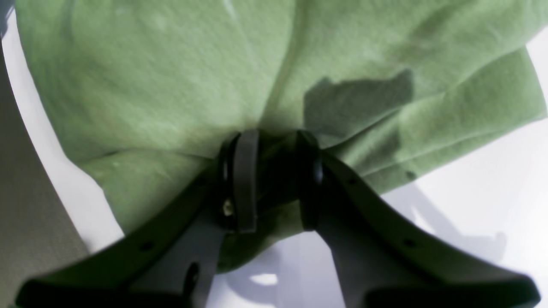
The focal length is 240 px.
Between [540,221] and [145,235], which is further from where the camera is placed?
[540,221]

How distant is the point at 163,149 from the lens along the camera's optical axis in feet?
0.405

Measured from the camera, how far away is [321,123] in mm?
110

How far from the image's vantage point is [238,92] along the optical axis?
115mm

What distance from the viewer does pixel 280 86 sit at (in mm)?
112

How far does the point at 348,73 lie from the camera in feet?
0.342

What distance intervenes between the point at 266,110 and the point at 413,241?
0.277ft

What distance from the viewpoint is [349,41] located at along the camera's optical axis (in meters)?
0.100

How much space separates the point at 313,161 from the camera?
0.273ft

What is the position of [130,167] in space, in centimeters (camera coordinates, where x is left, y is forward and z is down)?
(7.7, 12.5, 0.7)

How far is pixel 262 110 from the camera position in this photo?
0.119 metres

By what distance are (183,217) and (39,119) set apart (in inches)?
5.36

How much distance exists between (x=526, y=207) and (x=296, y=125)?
0.389 feet

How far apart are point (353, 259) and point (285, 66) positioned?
85 millimetres

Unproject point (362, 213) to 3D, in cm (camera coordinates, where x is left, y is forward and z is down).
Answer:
(-2.4, 6.4, 1.6)

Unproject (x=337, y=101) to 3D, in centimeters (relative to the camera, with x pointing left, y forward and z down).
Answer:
(-2.9, 10.7, -2.4)

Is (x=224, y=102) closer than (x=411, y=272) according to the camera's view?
No

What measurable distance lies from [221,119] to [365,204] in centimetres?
8.1

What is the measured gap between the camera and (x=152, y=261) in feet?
0.167

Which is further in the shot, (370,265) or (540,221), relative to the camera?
(540,221)

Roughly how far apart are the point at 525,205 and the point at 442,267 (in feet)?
0.359
